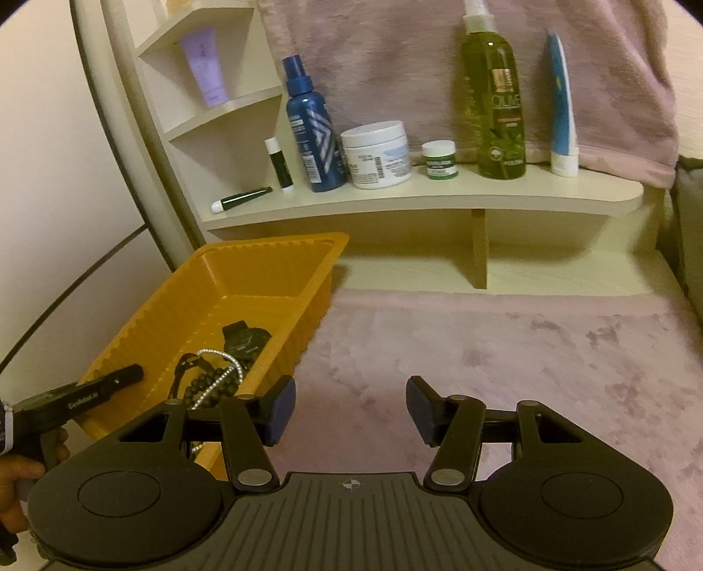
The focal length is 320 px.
Depth to the pale shelf located at (440, 200), please. I need it in meters. Roughly is fine.
Answer:
0.26 m.
Under 0.23 m from the camera, the dark tube located at (244, 200)?
Answer:
No.
Which is closer: the white jar located at (378, 154), the small dark stick located at (279, 164)?
Answer:
The white jar.
Which one's nearer, the tall green spray bottle located at (494, 101) or the small green-labelled jar located at (440, 159)?
Answer:
The tall green spray bottle.
How far does the camera sit from the black watch located at (244, 341)? I need it in meters. Roughly is fine.
Answer:
0.27 m.
how far away is the blue tube located at (560, 114) from the camera in this shot
I need it in meters. Roughly is fine.
Answer:
0.20 m.
If I'm looking through this camera, how far away is the orange tray located at (281, 259)? I need it in meters. Roughly is fine.
Answer:
0.34 m.
Are the camera and the pink cloth located at (505, 352) separated by more than 0.46 m?
Answer:
No.
